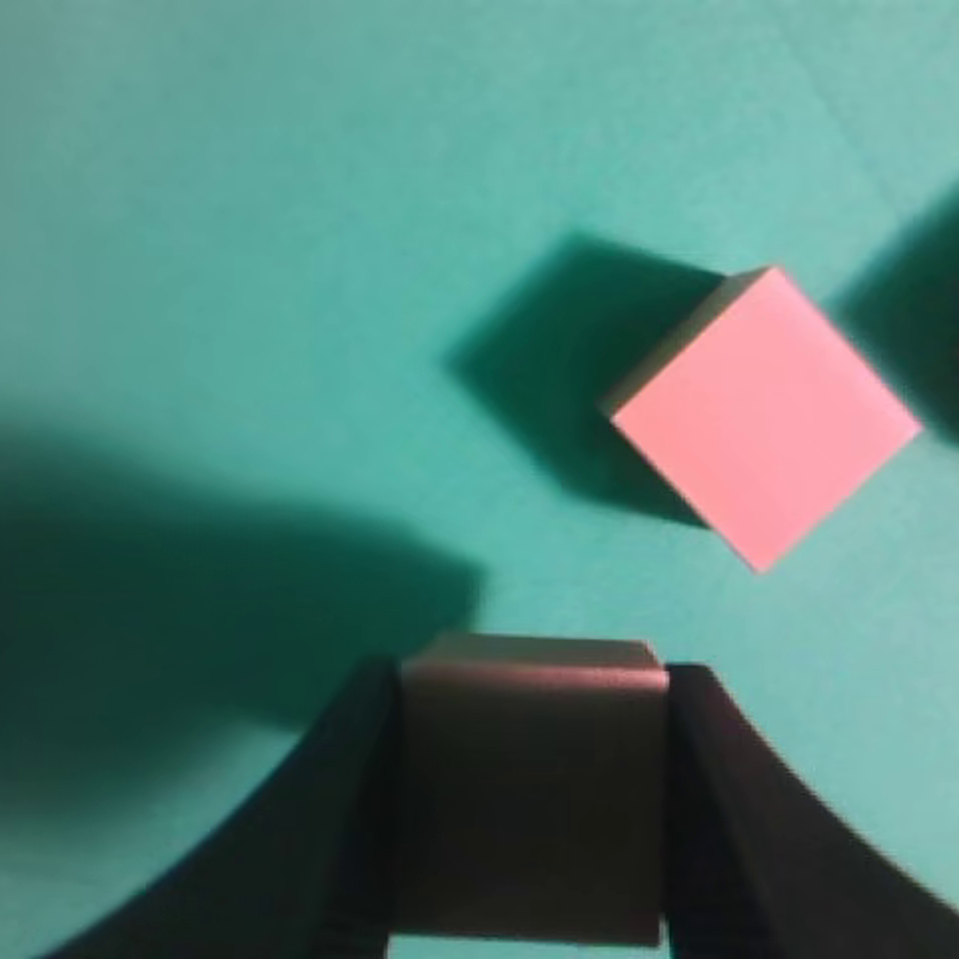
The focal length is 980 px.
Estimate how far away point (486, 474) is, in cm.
16.4
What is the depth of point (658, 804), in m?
0.11
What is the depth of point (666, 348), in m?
0.15
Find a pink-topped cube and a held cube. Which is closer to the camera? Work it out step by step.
Pink-topped cube: at (764, 418), depth ≈ 13.3 cm
Held cube: at (530, 782), depth ≈ 10.9 cm
Depths: 10.9 < 13.3
Answer: held cube
